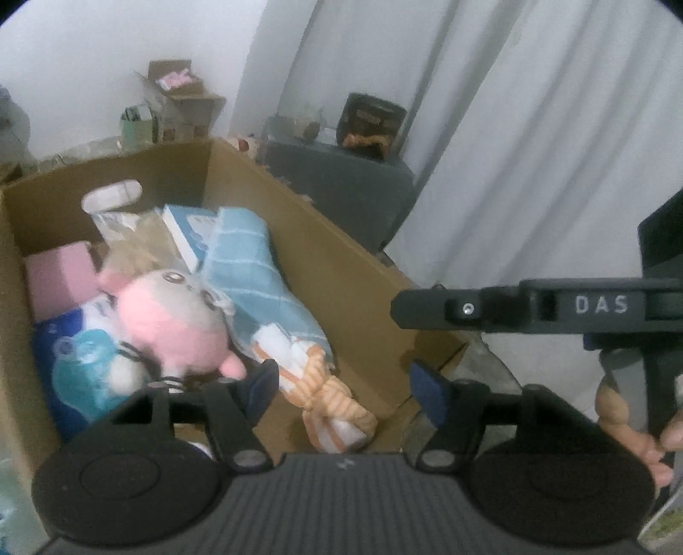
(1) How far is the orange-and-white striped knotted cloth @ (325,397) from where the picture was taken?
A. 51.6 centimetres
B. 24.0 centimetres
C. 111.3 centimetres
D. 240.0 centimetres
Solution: B. 24.0 centimetres
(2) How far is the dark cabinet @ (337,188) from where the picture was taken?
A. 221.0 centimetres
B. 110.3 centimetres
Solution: B. 110.3 centimetres
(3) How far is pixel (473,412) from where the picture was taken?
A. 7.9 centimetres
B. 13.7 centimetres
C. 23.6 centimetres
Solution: A. 7.9 centimetres
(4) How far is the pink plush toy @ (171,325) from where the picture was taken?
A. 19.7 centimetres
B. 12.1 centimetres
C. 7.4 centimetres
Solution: A. 19.7 centimetres
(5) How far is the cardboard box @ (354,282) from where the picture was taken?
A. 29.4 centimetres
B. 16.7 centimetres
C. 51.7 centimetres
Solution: A. 29.4 centimetres
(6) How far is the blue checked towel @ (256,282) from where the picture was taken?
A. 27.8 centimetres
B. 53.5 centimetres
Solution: A. 27.8 centimetres
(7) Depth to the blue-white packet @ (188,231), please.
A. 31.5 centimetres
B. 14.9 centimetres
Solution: A. 31.5 centimetres
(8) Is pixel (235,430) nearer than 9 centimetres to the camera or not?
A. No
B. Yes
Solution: B. Yes
